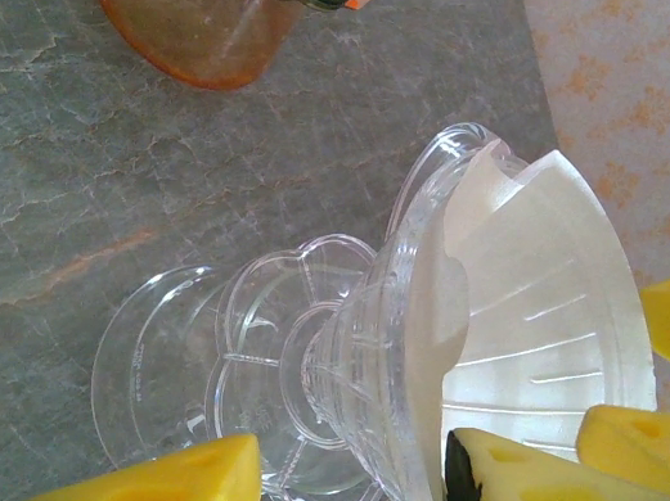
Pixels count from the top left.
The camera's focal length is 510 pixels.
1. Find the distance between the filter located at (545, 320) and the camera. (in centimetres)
15.7 cm or so.
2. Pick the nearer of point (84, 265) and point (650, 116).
Should be point (84, 265).
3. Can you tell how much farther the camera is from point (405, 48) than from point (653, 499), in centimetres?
Point (405, 48) is farther by 36.7 cm.
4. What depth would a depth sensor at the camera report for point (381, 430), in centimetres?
Depth: 9.0 cm.
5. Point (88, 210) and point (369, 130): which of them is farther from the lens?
That would be point (369, 130).
